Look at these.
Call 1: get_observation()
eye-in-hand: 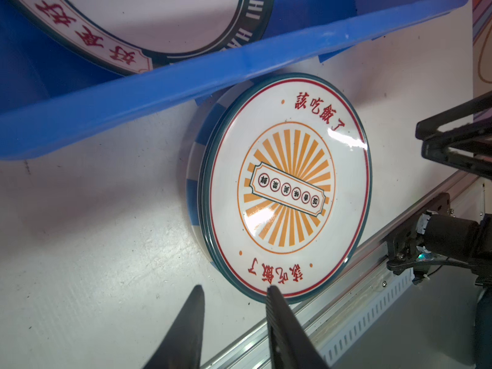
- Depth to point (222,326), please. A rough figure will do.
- 214 millimetres
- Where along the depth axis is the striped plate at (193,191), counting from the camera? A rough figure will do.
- 162 millimetres
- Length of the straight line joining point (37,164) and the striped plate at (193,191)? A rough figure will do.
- 104 millimetres
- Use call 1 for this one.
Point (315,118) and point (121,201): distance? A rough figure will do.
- 194 millimetres
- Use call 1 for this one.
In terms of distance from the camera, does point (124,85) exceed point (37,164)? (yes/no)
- no
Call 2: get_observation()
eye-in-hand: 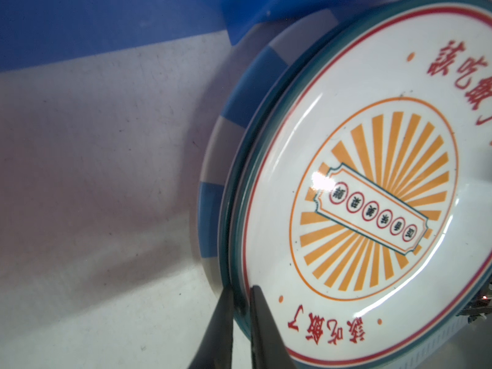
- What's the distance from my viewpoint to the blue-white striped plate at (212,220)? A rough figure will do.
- 96 millimetres
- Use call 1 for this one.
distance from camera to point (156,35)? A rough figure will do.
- 138 millimetres
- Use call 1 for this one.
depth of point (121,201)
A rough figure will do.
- 158 millimetres
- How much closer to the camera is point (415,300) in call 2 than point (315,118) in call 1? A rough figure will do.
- 56 millimetres
